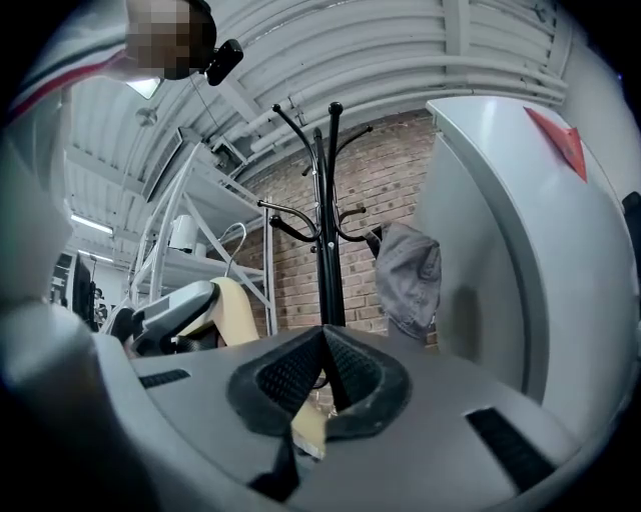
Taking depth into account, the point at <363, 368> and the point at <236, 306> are 0.120m apart.
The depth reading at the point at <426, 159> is 0.755m.
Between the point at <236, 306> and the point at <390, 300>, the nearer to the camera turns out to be the point at <236, 306>.
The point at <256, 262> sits 1.081m from the camera.
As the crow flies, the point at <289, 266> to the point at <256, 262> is 0.307m.
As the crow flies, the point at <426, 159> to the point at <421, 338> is 1.047m.
